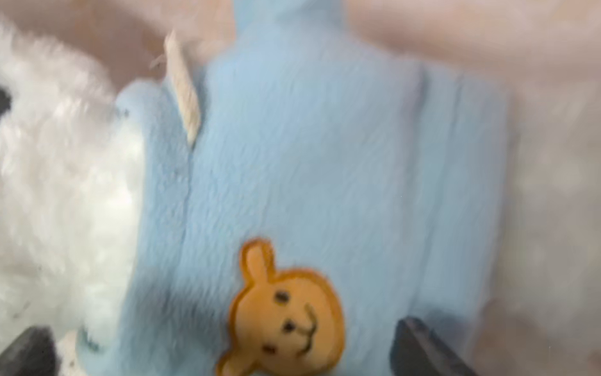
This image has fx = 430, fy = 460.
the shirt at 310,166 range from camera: 4.9 inches.
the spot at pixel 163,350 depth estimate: 4.7 inches.
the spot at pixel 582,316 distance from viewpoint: 7.4 inches.
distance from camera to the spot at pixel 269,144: 4.8 inches.
